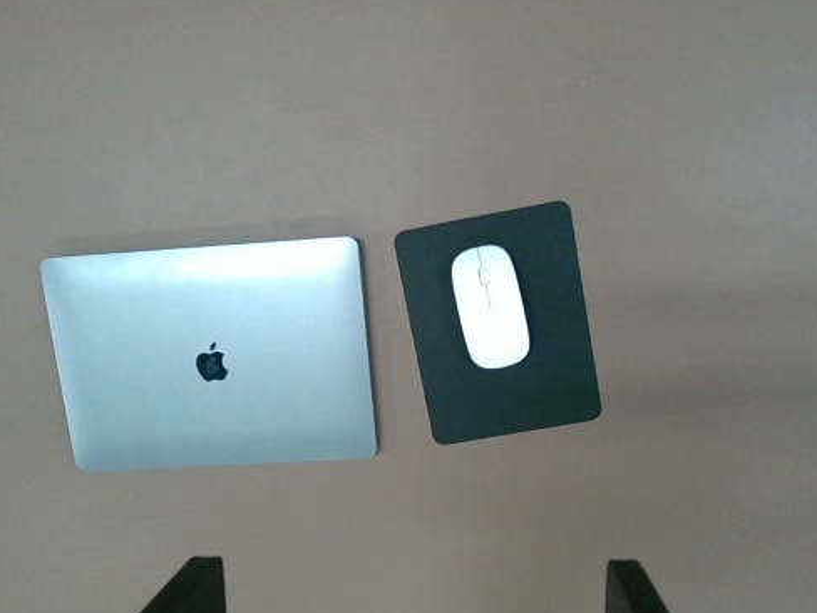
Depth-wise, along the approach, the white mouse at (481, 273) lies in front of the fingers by 428 mm.
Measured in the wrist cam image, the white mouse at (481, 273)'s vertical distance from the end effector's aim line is 92 mm up.
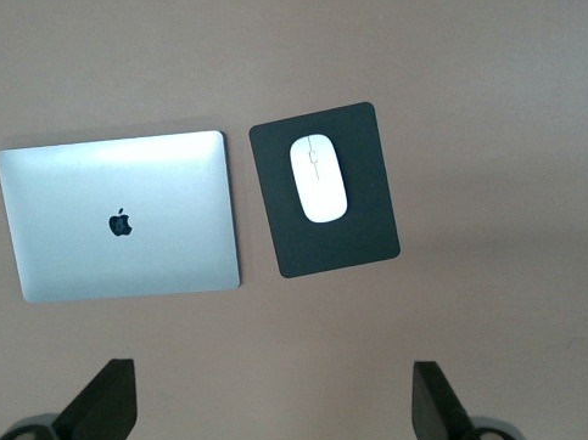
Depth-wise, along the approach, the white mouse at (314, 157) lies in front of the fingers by 437 mm.
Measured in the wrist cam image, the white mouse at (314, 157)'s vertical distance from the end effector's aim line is 88 mm up.
